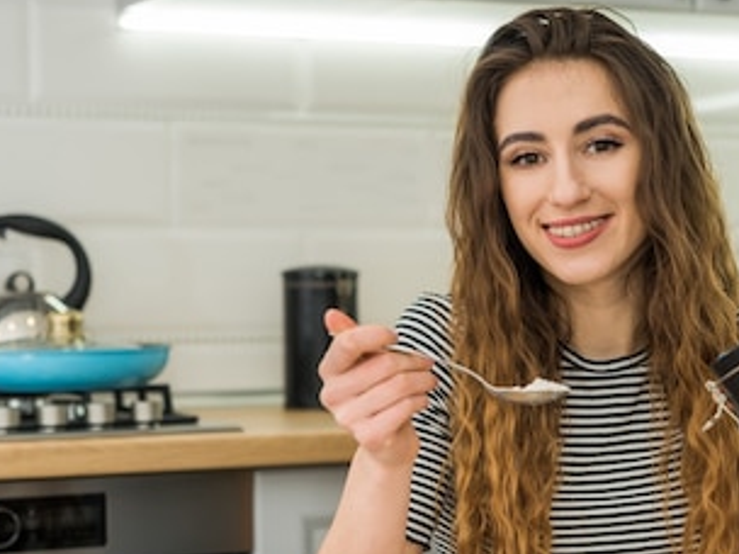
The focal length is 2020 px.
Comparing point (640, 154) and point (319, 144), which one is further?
point (319, 144)

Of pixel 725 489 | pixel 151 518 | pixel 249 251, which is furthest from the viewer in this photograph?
pixel 249 251

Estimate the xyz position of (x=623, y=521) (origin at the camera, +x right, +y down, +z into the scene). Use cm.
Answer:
(26, 25, 208)

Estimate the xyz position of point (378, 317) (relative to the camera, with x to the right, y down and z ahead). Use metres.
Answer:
(0.01, 0.07, 3.39)

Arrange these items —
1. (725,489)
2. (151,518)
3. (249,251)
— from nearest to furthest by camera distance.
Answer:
(725,489) → (151,518) → (249,251)

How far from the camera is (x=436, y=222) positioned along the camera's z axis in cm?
343

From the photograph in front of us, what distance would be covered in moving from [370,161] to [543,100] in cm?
127

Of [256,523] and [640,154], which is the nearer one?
[640,154]

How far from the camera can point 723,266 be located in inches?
86.5

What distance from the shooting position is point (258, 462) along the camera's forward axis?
266 centimetres

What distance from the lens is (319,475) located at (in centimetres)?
273

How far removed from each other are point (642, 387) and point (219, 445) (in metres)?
0.71

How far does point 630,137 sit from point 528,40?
6.1 inches

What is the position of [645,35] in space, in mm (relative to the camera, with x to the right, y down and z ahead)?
(472, -414, 3455)

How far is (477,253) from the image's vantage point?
2.12 metres

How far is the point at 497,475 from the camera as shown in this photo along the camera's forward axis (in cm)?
202

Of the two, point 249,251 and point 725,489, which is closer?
point 725,489

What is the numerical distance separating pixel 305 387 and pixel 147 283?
304 mm

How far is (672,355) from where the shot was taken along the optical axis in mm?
2115

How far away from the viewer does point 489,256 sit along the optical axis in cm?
211

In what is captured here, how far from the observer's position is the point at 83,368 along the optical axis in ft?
9.20

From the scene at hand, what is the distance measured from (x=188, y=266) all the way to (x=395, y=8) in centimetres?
53

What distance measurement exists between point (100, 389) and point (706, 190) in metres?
1.02
